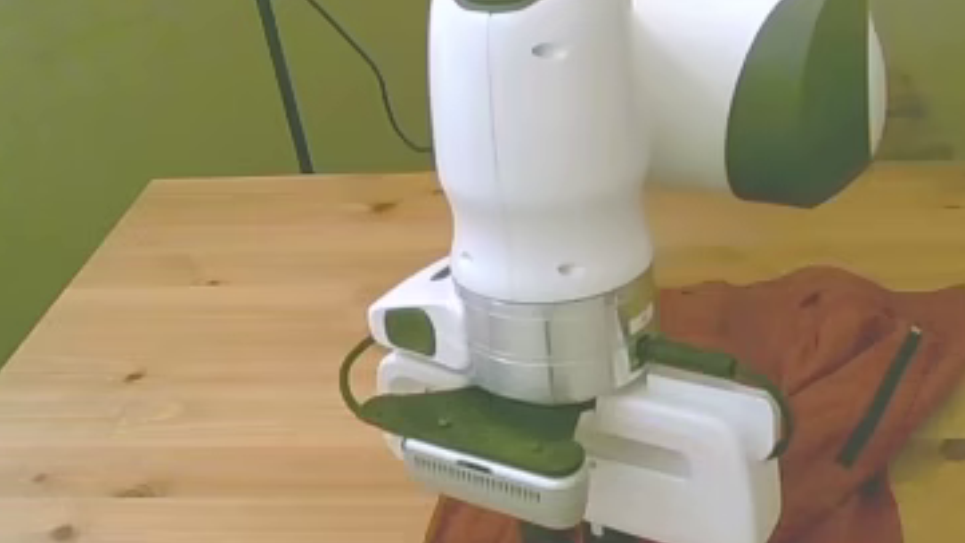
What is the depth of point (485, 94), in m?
0.388
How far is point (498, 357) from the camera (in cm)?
43.5
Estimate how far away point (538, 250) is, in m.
0.412
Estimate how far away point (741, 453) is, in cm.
42.9
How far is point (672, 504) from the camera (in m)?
0.454
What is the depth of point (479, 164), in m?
0.400
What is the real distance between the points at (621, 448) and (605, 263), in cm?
9.0
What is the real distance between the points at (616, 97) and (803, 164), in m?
0.095
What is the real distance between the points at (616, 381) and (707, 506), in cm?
6.6
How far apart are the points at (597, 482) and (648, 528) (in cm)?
3.0
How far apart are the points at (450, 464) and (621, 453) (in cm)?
10.1
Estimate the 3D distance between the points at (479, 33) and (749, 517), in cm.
22.3
